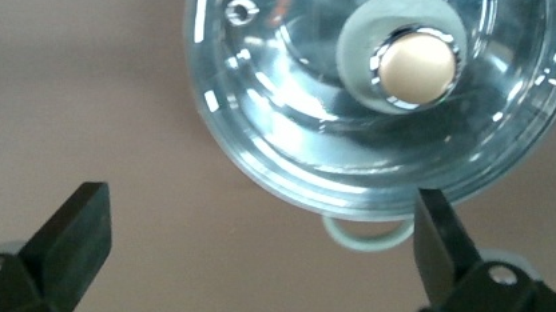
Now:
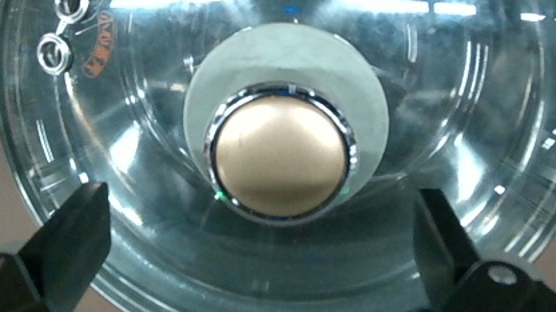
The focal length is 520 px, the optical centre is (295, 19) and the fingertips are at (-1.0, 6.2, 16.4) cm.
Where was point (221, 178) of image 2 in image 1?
[383, 85]
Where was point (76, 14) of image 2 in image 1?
out of view
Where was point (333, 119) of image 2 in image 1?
[448, 45]
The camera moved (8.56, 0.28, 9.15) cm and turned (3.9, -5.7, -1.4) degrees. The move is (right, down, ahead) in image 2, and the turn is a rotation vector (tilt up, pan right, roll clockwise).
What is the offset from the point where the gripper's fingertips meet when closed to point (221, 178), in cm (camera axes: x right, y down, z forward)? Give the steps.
Same point in image 1: (383, 85)
Lens distortion: small
Corrected for the turn = (383, 85) rotated by (-3.9, 5.7, 1.4) degrees = (436, 126)
Parallax in x = 436 - 221 = 215 px
Pixels from centre = 436 - 295 = 141 px
Depth = (focal length × move right - pixels from centre × move ahead) / parallax = (520 × 8.56 - 141 × 9.15) / 215 = (4451.2 - 1290.15) / 215 = 3161.05 / 215 = 14.7 cm
Right of the camera = (x - centre x) × depth / focal length = (221 - 295) × 14.7 / 520 = -2.1 cm
Down from the camera = (y - centre y) × depth / focal length = (178 - 19) × 14.7 / 520 = 4.5 cm
From the fingertips = (right, down, depth) - fingertips = (-2.1, 4.5, 14.7) - (-1.0, 6.2, 16.4) = (-1.1, -1.7, -1.7) cm
Between the fingers? no
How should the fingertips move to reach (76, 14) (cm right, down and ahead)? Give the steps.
Same point in image 1: out of view, so can't triangulate
Depth by eye ≈ 21.3 cm
Right of the camera = (x - centre x) × depth / focal length = (76 - 295) × 21.3 / 520 = -9.0 cm
Down from the camera = (y - centre y) × depth / focal length = (14 - 19) × 21.3 / 520 = -0.2 cm
From the fingertips = (right, down, depth) - fingertips = (-9.0, -0.2, 21.3) - (-1.0, 6.2, 16.4) = (-8.0, -6.4, 4.9) cm
Between the fingers? no
